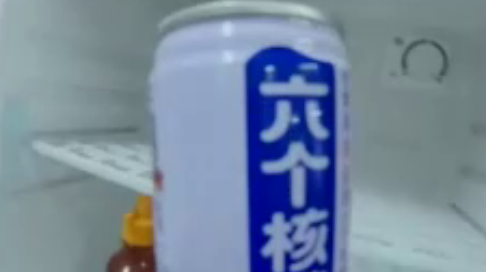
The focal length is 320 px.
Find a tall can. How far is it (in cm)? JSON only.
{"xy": [251, 80], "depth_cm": 6.3}
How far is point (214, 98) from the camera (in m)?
0.07
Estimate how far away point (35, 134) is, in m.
0.24
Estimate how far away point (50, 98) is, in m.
0.25
